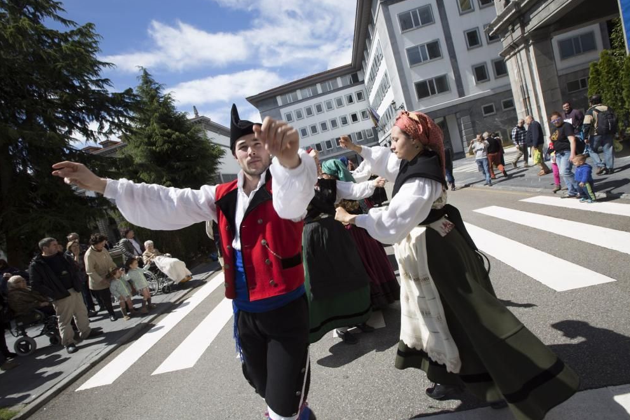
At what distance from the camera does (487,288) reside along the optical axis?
2474mm

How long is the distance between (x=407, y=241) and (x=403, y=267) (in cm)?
19

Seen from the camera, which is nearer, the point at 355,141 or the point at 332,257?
the point at 332,257

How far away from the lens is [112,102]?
14709 mm

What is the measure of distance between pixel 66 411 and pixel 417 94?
30.5m

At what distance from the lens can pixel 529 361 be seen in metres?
2.05

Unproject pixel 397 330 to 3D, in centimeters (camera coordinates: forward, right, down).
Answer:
(387, 87, 129)

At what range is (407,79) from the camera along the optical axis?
2976 cm

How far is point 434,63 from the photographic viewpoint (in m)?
29.5

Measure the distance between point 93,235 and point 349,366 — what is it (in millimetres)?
6507

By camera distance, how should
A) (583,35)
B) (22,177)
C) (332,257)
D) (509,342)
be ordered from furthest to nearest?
1. (583,35)
2. (22,177)
3. (332,257)
4. (509,342)

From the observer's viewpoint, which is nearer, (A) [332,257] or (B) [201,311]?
(A) [332,257]

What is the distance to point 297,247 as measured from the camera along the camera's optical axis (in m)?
2.06

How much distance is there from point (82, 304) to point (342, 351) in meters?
5.43

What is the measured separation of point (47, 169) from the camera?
12.3 m

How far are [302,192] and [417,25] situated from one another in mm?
32456

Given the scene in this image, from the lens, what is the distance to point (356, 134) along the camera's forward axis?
52121 mm

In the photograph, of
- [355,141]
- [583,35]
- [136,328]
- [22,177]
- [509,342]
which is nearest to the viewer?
[509,342]

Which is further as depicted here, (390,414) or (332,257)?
(332,257)

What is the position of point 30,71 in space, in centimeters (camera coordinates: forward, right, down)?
(1268, -991, -483)

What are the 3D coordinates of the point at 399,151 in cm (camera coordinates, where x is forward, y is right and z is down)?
(246, 57, -40)

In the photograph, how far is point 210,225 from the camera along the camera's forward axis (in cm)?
229

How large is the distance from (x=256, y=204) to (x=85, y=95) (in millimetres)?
15510
